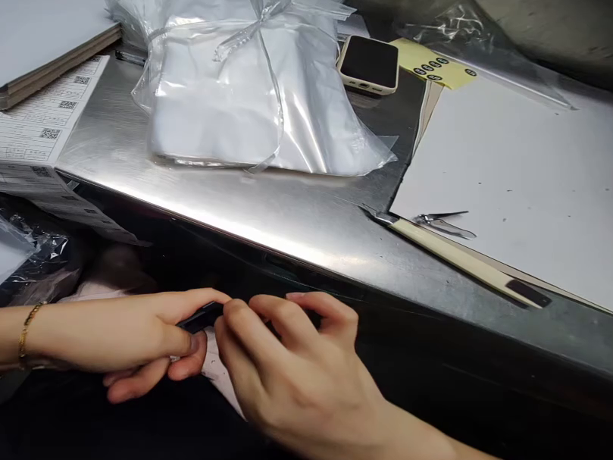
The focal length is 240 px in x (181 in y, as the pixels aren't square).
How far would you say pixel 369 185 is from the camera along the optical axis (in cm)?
28.0

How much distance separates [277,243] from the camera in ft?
0.66

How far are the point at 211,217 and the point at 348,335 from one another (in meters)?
0.12

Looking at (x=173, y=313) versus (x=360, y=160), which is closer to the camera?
(x=173, y=313)

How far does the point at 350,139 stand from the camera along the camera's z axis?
0.27 m

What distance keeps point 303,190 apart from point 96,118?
0.21m

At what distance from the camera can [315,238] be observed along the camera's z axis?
22.3 cm

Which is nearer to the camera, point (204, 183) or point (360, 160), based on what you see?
point (204, 183)

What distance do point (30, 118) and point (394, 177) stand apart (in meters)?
0.35

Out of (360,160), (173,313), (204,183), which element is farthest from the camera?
(360,160)

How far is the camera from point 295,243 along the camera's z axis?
0.21 m

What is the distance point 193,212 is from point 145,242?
41.5 centimetres

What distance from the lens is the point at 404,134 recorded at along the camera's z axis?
341 mm

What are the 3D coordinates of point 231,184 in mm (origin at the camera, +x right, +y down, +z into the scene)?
(-58, -53, 205)

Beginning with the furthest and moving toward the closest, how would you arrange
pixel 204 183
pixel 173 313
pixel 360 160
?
pixel 360 160 > pixel 204 183 > pixel 173 313

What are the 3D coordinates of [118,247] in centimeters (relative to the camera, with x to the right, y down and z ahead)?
(-36.8, 5.7, 40.9)

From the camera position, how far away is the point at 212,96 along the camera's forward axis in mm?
212

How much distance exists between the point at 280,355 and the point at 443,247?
0.20 metres

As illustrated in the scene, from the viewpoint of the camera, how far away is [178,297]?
12.9 centimetres

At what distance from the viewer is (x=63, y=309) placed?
0.08 metres

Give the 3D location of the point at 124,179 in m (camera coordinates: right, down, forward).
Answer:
(-0.134, -0.053, 0.153)

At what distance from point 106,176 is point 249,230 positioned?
13.0 cm
